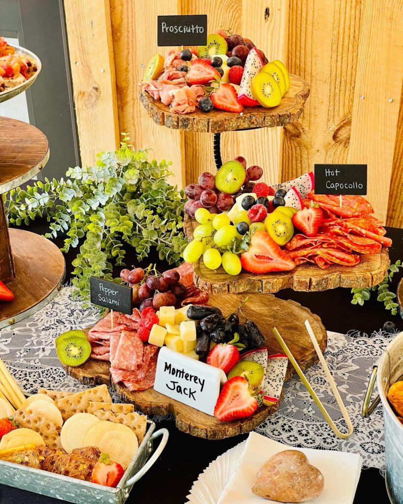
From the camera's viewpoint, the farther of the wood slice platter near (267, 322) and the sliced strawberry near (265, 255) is the wood slice platter.
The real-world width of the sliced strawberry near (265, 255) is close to 46 mm.
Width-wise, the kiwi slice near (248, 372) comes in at 41 mm.
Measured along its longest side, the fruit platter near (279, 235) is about 264 mm.
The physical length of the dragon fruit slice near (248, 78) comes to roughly 78 mm.
